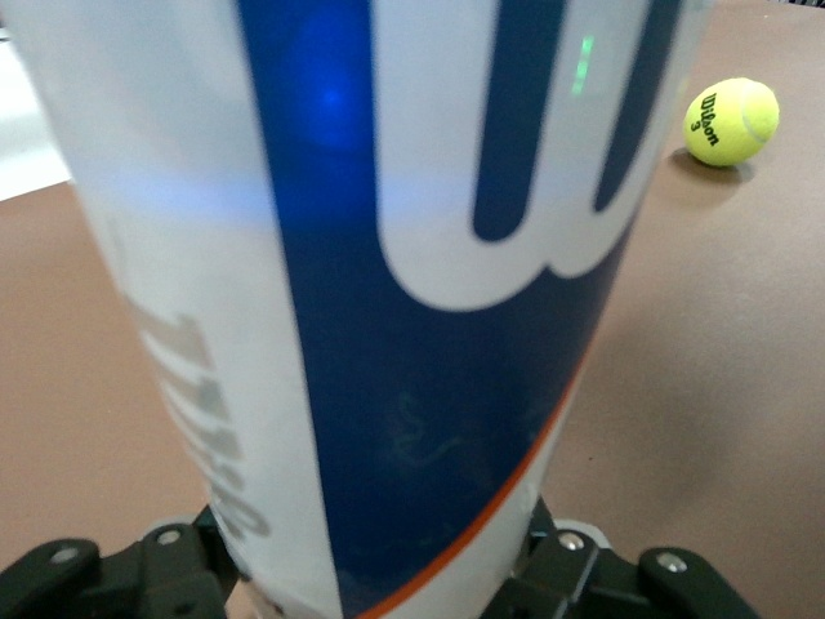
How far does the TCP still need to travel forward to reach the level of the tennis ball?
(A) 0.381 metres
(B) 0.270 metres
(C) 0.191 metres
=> B
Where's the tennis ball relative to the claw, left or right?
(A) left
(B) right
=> B
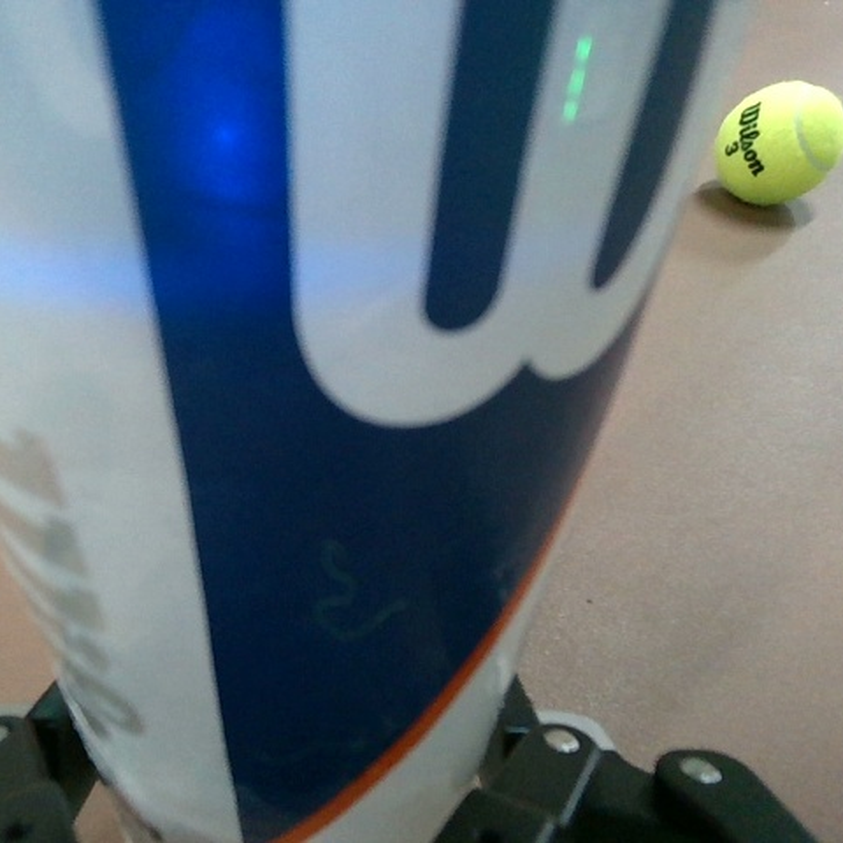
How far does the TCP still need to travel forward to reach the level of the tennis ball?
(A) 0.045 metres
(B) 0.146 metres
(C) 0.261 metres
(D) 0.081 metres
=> C
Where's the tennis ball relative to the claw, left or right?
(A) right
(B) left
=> A
